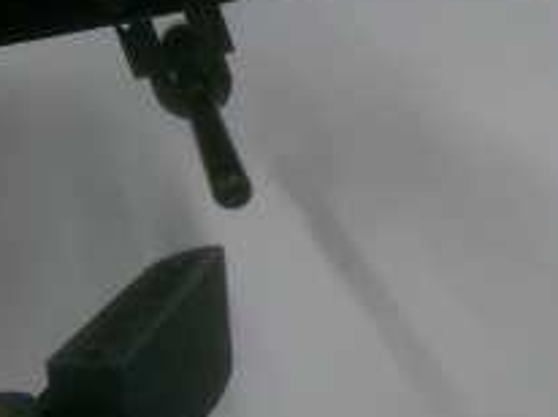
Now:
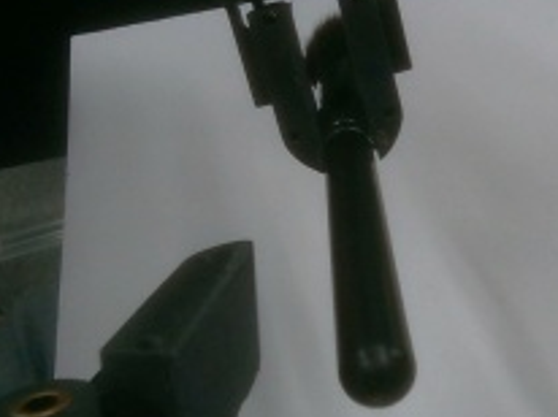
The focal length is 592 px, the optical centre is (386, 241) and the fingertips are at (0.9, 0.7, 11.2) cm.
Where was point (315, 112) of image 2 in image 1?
[174, 83]
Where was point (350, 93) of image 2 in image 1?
[196, 70]
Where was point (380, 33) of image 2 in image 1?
[218, 30]
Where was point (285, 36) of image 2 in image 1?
[149, 34]
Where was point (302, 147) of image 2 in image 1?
[171, 103]
